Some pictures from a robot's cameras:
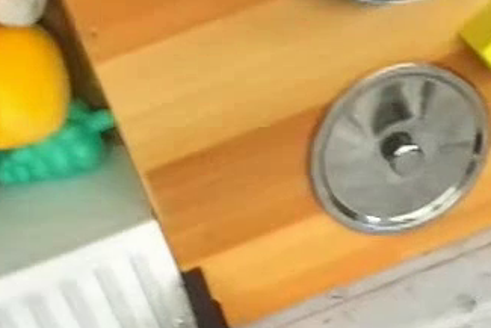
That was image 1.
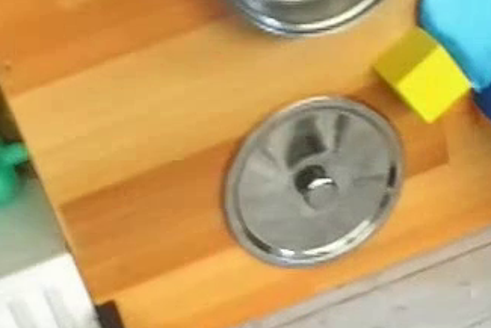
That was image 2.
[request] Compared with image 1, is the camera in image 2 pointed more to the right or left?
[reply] right
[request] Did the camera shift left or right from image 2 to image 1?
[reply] left
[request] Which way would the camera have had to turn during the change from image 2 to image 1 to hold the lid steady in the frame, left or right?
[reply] right
